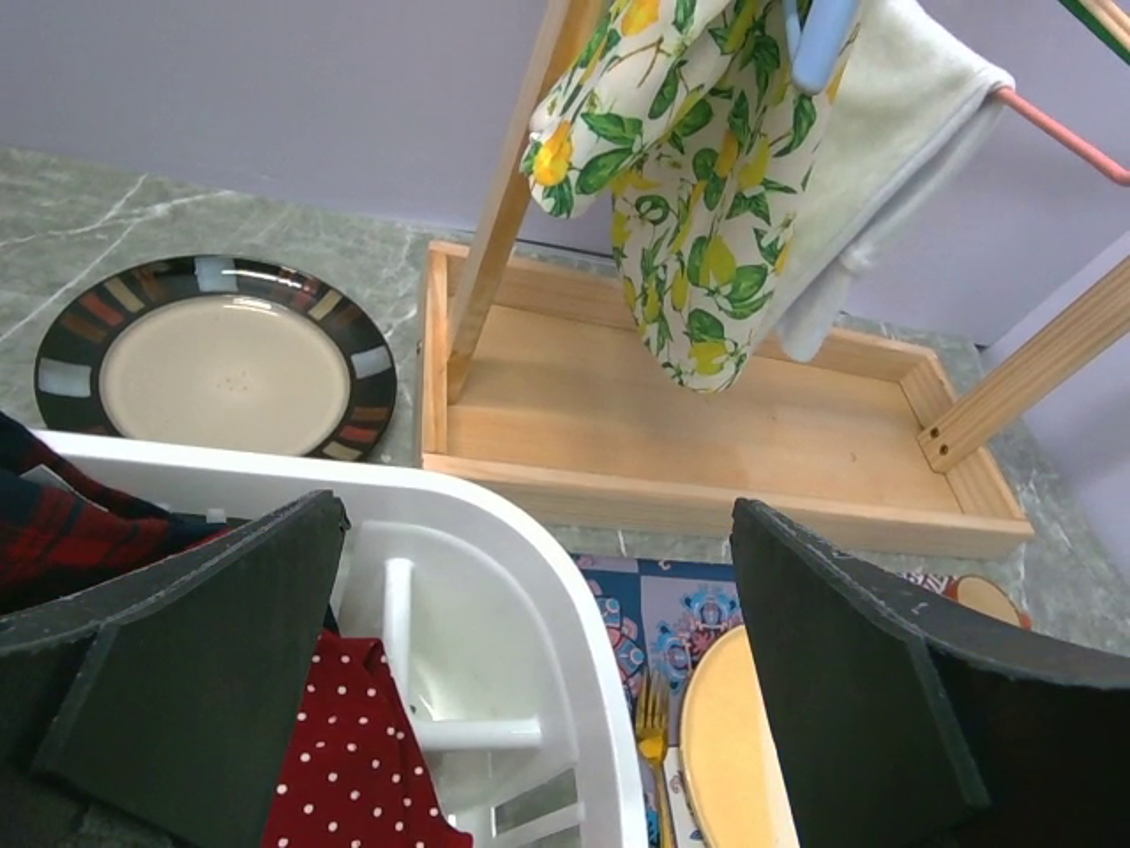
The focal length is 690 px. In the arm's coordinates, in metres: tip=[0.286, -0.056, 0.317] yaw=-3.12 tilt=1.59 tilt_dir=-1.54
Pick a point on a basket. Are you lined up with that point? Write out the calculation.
Basket: pixel (530, 583)
Going straight down, the gripper lands at: (398, 736)
Gap right in the image: about 0.049 m
Gap up in the image: about 0.072 m
Image right, in the arm's axes = (cos(yaw), sin(yaw)) = (cos(-3.12), sin(-3.12)) = (-1.000, -0.022)
Image up, in the arm's axes = (-sin(yaw), cos(yaw)) = (0.022, -1.000)
Move = gap right * image right + gap up * image up = 0.049 * (-1.000, -0.022) + 0.072 * (0.022, -1.000) = (-0.047, -0.073) m
Target = tip + move = (0.286, -0.056) + (-0.047, -0.073) = (0.239, -0.129) m
Length of the move = sqrt((-0.047)^2 + (-0.073)^2) = 0.087 m
Lined up (within 0.02 m)? 0.087 >= 0.02, so no
